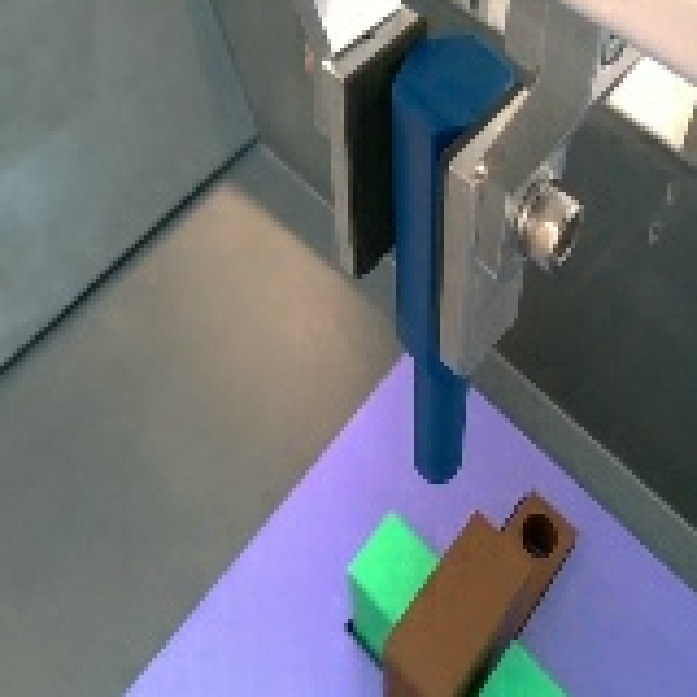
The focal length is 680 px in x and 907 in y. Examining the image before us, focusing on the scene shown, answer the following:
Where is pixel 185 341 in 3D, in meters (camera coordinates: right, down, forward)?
(-0.116, -0.003, 0.497)

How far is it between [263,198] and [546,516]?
31.2 cm

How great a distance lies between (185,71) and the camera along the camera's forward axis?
1.842ft

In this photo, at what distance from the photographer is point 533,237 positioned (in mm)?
111

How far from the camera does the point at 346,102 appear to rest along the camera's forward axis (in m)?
0.13

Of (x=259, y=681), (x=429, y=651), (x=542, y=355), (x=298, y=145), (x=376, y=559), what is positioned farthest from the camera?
(x=298, y=145)

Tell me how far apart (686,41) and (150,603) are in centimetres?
39.9

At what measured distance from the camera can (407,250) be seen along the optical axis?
14.3 centimetres

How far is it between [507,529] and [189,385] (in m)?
0.24

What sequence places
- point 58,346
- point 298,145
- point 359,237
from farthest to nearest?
point 298,145, point 58,346, point 359,237

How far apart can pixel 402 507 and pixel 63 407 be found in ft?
0.83

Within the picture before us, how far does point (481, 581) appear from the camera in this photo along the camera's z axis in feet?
0.87

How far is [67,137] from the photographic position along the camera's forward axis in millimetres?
521

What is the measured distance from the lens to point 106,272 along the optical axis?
53.0cm

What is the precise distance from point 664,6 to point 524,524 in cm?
31.0

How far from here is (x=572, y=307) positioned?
1.366ft

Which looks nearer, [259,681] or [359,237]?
[359,237]

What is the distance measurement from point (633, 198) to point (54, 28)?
414mm

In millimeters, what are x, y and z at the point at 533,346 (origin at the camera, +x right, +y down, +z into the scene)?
(126, -1, 455)

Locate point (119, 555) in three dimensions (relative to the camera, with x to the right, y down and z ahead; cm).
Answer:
(-14.1, 9.7, 42.4)

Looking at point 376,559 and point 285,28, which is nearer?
point 376,559

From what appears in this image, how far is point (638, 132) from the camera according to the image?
347 millimetres

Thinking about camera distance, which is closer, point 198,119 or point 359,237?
point 359,237
